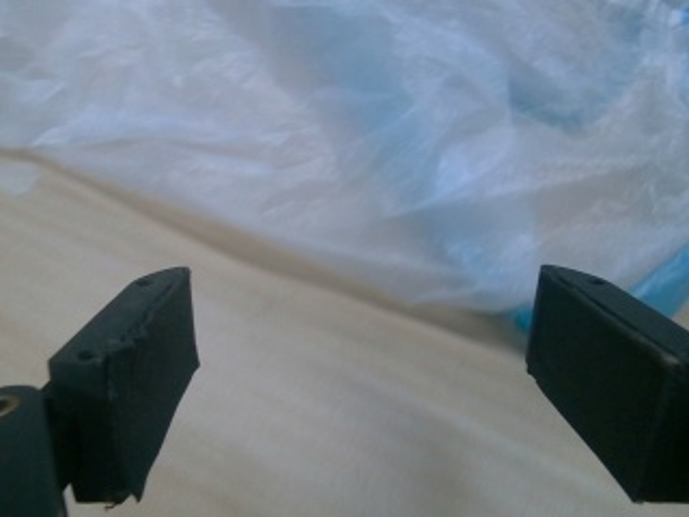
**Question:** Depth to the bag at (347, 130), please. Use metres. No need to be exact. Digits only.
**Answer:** 0.21

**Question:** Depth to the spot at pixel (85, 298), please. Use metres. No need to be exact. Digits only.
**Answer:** 0.16

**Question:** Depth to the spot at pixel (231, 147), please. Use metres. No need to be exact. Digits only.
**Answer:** 0.20

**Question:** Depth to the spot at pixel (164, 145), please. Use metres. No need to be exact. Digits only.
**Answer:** 0.20

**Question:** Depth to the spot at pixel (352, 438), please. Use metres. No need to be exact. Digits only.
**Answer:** 0.14

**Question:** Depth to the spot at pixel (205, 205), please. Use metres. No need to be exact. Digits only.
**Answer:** 0.18

